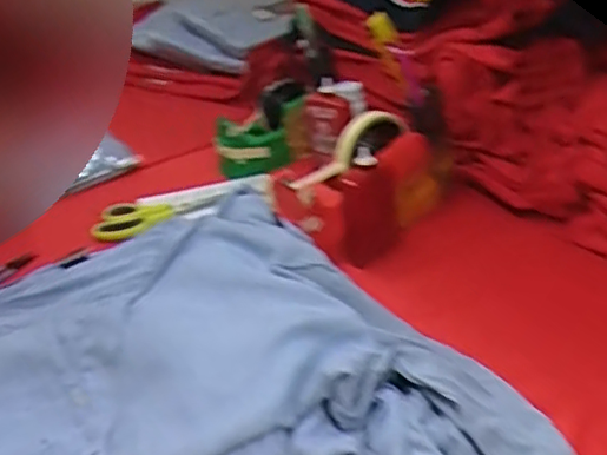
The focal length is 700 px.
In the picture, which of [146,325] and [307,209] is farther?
[307,209]

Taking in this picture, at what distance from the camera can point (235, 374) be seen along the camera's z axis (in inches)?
19.27

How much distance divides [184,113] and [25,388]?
0.553m

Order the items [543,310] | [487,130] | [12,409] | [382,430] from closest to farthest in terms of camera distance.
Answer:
1. [382,430]
2. [12,409]
3. [543,310]
4. [487,130]

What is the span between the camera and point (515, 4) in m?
0.673

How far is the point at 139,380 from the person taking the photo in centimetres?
52.3

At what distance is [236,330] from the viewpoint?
521 millimetres

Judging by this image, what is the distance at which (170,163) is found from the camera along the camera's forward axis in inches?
37.73

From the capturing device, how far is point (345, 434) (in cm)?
46.6

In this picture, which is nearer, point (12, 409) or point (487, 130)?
point (12, 409)

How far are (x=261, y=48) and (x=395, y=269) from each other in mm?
552

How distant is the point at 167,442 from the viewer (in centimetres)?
46.5

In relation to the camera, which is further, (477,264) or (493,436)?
(477,264)

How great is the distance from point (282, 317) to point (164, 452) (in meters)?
0.127

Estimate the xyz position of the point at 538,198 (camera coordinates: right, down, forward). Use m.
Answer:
(0.239, -0.029, 0.714)

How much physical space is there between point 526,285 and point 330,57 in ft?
1.317

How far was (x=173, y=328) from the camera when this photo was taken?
21.45 inches

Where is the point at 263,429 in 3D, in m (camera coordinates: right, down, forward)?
(-0.026, 0.132, 0.455)

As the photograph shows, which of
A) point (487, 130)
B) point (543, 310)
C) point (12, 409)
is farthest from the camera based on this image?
point (487, 130)

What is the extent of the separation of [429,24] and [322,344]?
1.461 feet

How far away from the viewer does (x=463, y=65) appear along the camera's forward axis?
716 mm

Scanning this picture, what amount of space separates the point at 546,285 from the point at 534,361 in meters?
0.101

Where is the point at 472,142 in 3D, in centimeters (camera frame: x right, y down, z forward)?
(18.3, -9.3, 75.9)
